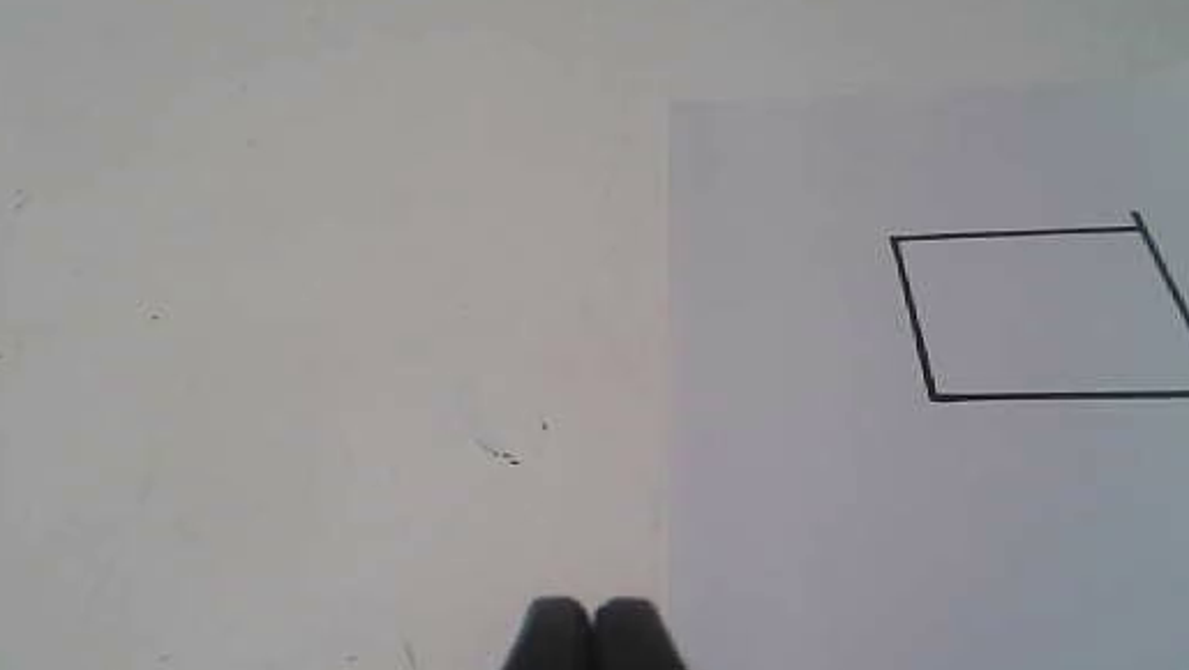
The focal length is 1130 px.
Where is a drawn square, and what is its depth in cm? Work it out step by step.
Location: (1074, 313)
Endpoints: (913, 329), (1185, 304)
Size in the image = √((1185 − 913)² + (329 − 304)²) = 273 px
Real size ≈ 8.2 cm
Distance from the camera = focal length × real size / size in the image = 1130 × 8.2 / 273 = 33.9 cm
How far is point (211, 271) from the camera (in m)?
0.415
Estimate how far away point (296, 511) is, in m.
0.322
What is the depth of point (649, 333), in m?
0.365
